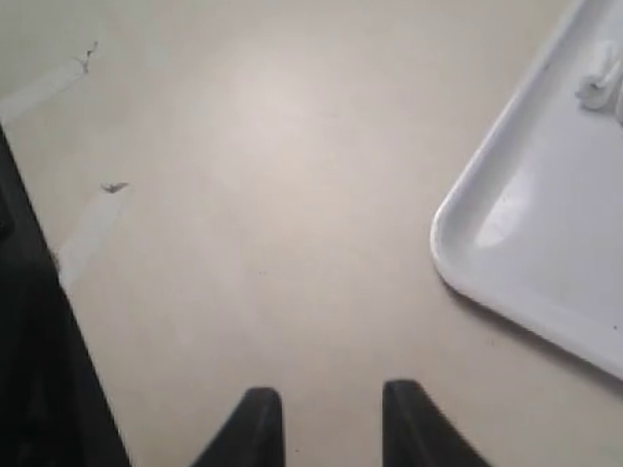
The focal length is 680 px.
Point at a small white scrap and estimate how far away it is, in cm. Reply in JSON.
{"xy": [604, 72], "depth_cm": 32.7}
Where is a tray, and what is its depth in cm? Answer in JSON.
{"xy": [585, 227], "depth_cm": 31.5}
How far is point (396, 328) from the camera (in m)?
0.32
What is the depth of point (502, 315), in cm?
30.1
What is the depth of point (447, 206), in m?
0.33
